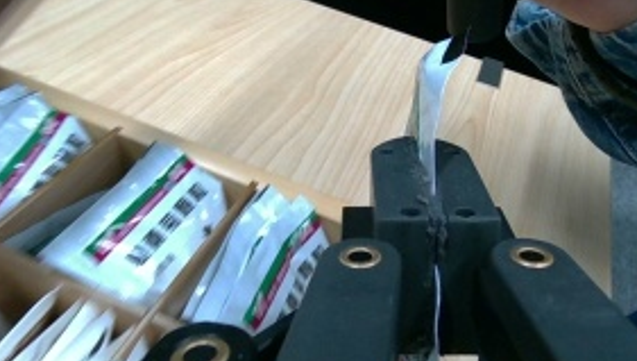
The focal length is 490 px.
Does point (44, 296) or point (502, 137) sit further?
point (502, 137)

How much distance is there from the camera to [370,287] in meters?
0.069

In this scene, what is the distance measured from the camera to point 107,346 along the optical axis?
170mm

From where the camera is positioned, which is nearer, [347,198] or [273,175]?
[273,175]

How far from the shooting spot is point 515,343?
6.5 centimetres

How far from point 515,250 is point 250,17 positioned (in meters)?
0.431

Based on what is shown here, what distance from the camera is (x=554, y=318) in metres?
0.060

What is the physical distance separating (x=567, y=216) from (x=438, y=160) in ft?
0.855

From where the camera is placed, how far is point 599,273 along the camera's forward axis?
292 millimetres

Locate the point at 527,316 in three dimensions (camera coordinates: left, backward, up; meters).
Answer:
(-0.027, -0.061, -0.018)

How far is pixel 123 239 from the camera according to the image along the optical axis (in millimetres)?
197

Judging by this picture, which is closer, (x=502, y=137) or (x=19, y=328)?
(x=19, y=328)

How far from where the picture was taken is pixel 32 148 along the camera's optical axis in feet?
0.737

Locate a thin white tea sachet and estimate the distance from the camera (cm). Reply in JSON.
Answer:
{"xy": [427, 107], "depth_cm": 11.1}

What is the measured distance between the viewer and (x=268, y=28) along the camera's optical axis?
454 mm

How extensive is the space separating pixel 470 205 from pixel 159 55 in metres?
0.367

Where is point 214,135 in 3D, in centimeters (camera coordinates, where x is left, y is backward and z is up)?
(7.0, -34.9, 3.1)

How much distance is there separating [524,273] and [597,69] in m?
0.194
